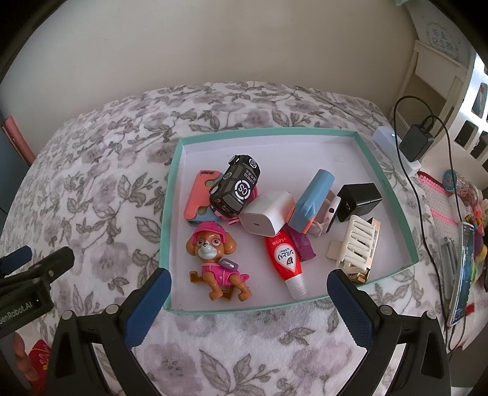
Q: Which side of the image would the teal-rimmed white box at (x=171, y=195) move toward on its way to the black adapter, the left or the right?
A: Right.
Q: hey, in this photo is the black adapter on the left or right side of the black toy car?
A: Right.
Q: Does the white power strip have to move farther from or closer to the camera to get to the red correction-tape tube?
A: Closer.
